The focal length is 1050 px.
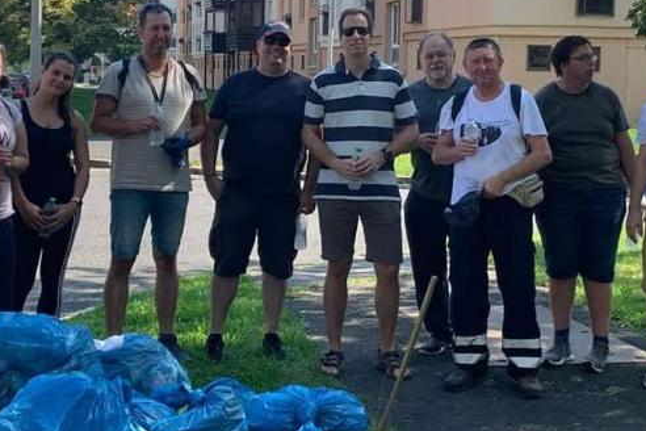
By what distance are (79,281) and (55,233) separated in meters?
3.58

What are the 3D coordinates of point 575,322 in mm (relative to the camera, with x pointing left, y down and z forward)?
(-1810, 766, 7547)

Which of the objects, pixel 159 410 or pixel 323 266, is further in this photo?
pixel 323 266

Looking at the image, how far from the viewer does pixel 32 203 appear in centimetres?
556

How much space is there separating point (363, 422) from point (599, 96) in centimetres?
268

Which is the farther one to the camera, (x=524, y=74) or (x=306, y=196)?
(x=524, y=74)

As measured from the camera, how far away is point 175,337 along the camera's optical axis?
6240 millimetres

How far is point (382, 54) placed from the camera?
37.6 meters

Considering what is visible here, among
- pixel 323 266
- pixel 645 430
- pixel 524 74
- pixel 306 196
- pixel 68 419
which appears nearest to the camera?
pixel 68 419

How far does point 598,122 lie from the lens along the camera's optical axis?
5904mm

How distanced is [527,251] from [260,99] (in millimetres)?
1715

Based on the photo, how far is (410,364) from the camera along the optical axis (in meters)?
6.32

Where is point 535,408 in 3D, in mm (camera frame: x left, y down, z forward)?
(-1101, 999, 5477)

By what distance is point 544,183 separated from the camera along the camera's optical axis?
19.8 feet

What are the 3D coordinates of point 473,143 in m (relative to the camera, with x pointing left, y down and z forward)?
(-0.80, -0.38, 5.59)

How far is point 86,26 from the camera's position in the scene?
3778 centimetres

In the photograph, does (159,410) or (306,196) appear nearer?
(159,410)

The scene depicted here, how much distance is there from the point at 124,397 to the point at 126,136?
1.92 metres

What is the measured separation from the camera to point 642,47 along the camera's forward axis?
30.3m

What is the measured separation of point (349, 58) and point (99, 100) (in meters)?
1.42

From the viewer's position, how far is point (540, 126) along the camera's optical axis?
553 cm

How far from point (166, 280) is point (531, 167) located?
2.17 metres

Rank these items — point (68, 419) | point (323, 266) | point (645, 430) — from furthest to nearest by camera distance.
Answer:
point (323, 266) > point (645, 430) > point (68, 419)
